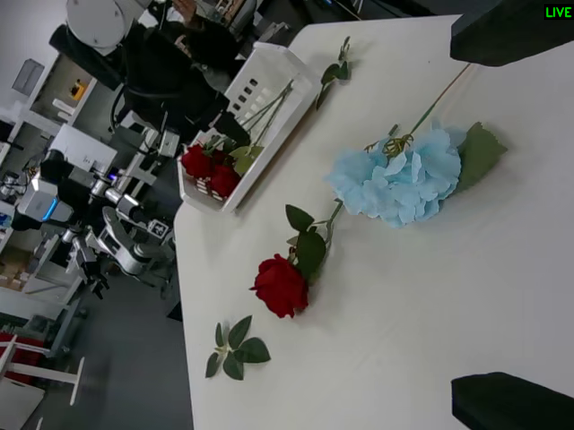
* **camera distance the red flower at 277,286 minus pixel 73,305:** -16.5 feet.
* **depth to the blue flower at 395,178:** 1.2 feet.
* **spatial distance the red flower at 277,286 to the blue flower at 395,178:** 0.6 feet.
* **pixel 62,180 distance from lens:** 6.5 feet.
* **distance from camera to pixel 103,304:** 15.5 feet.
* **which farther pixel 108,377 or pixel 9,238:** Pixel 9,238.
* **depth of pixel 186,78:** 1.7 feet.
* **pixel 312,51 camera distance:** 2.9 feet.
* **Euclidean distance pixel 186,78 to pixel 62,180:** 6.1 feet.
